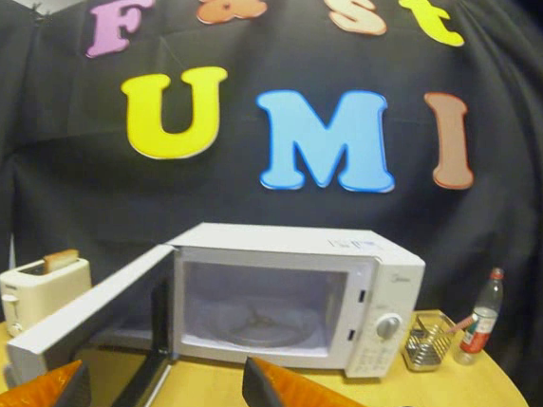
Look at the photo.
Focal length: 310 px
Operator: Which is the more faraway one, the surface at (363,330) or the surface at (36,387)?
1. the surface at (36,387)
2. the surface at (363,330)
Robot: 2.
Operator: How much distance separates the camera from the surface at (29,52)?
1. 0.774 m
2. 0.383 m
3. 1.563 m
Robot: 1.
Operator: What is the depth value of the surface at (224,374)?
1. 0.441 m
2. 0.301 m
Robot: 1.
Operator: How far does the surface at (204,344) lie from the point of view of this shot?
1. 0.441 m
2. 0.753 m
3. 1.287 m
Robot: 1.
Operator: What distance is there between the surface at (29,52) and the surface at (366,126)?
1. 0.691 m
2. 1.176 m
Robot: 2.
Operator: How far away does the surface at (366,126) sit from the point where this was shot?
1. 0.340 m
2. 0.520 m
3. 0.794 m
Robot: 3.
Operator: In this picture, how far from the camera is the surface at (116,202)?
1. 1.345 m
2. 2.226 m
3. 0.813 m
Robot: 3.
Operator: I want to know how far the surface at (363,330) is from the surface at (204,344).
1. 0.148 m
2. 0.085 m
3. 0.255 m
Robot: 3.
